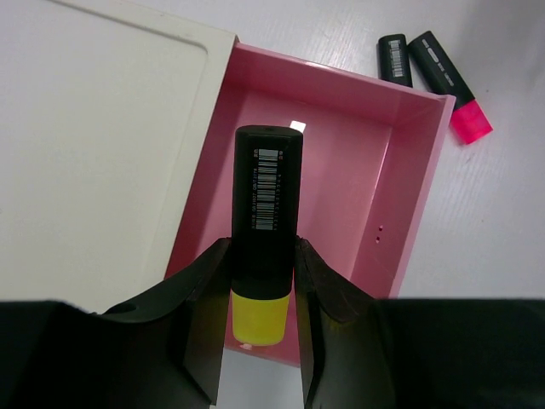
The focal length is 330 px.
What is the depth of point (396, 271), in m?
0.166
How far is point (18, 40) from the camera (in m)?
0.156
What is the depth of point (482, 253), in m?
0.309
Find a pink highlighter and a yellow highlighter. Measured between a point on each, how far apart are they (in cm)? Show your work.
Pink highlighter: pixel (470, 123), depth: about 28.9 cm
Yellow highlighter: pixel (267, 151), depth: about 12.0 cm
Difference in the image plane: about 18.1 cm
Depth difference = 28.9 - 12.0 = 16.9 cm
Straight-line distance = sqrt(difference in the image plane^2 + depth difference^2) = sqrt(18.1^2 + 16.9^2) = 24.8 cm
